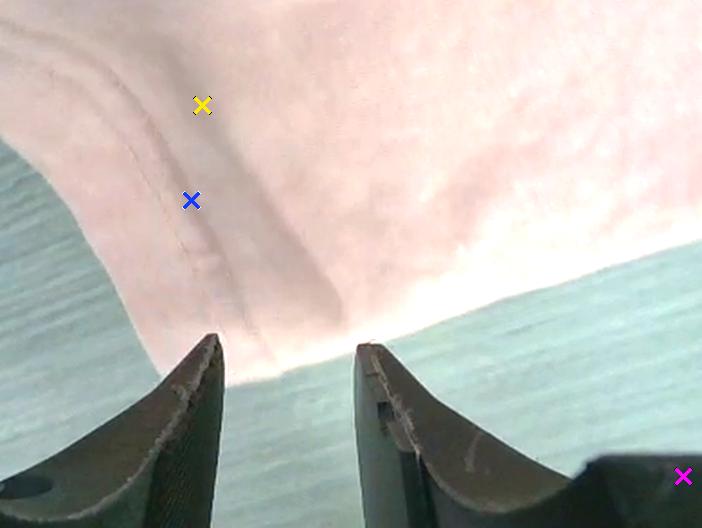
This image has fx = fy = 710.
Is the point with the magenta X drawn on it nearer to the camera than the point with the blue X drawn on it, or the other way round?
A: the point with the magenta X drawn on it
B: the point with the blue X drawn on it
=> A
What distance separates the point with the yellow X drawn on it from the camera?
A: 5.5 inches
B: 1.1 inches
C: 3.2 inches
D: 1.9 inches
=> A
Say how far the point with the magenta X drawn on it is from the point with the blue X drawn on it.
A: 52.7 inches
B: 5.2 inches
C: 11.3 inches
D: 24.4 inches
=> B
